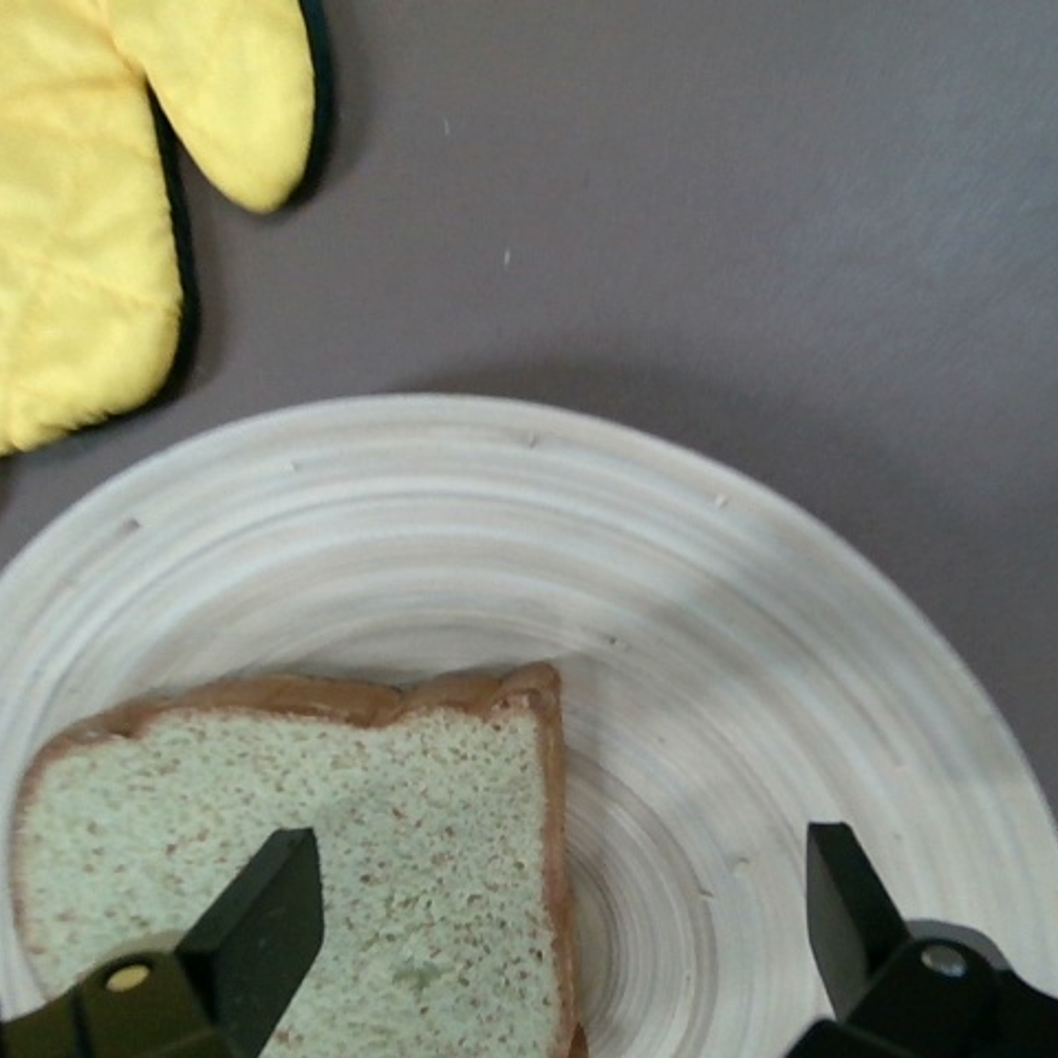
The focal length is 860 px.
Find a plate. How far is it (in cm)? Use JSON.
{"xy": [759, 693], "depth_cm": 19.0}
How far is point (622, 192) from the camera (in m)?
0.209
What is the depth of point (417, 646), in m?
0.203
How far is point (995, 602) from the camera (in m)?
0.208
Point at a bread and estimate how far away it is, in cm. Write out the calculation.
Position in the image: (426, 787)
Opposite edges: (14, 883), (563, 861)
Span in the image = √((563 - 14)² + (883 - 861)²) = 549 px
Physical span ≈ 13.6 cm
Distance = focal length × physical span / span in the image = 860 × 13.6 / 549 = 21.3 cm
